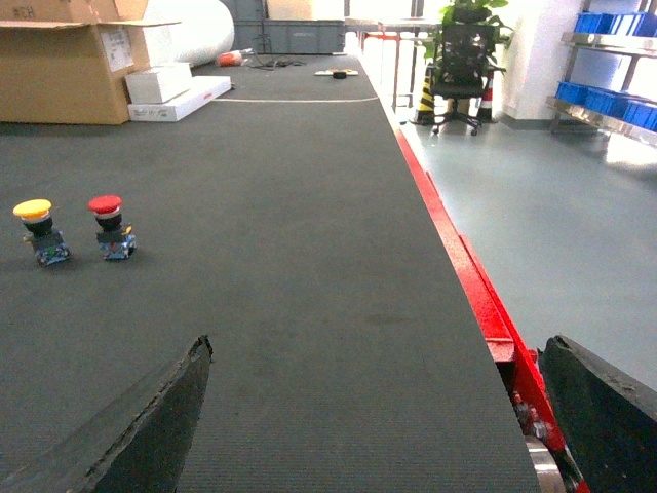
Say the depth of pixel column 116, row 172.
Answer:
roughly 83.8cm
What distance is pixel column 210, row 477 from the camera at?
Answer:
roughly 29.8cm
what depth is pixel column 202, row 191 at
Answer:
roughly 75.0cm
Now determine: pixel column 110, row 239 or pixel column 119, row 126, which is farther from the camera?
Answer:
pixel column 119, row 126
